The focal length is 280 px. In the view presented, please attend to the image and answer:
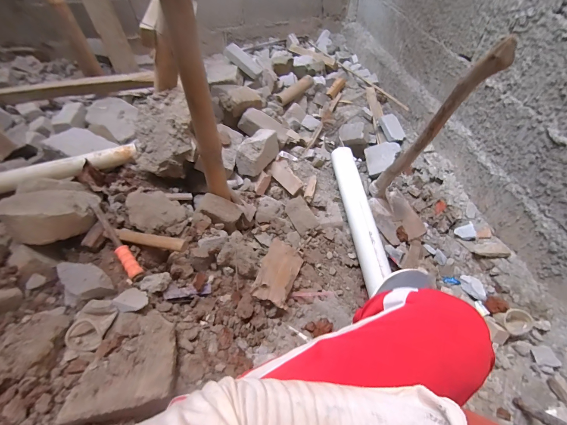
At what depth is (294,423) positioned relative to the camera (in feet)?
0.838

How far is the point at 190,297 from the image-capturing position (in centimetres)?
70.8

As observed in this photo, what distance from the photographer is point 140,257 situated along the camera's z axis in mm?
724

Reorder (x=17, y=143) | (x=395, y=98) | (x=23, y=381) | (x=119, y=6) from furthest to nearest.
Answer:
(x=119, y=6) → (x=395, y=98) → (x=17, y=143) → (x=23, y=381)

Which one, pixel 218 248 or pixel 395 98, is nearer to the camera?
pixel 218 248

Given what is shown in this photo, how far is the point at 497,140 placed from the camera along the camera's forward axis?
866 millimetres

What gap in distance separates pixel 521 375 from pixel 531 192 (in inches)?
19.15

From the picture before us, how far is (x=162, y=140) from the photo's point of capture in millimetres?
900

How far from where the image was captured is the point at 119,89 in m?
1.361

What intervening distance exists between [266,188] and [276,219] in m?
0.133

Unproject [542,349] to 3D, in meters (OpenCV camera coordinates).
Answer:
(0.679, 0.361, 0.741)

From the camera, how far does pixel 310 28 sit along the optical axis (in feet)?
5.472

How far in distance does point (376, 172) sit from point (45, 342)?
3.766 feet

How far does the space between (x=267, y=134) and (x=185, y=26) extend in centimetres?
52.0

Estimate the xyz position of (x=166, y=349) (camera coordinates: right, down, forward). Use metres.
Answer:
(-0.238, 0.279, 0.575)

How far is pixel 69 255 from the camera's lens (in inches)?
28.71

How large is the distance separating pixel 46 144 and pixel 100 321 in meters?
0.716

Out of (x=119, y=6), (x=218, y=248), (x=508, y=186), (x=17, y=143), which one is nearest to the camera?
(x=218, y=248)

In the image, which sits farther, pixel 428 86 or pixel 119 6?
pixel 119 6

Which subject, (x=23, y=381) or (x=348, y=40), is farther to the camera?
(x=348, y=40)

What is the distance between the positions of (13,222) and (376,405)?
0.810m

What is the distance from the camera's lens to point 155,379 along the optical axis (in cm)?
53.0

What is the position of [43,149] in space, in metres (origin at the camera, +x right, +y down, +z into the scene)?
(-0.804, -0.212, 0.946)
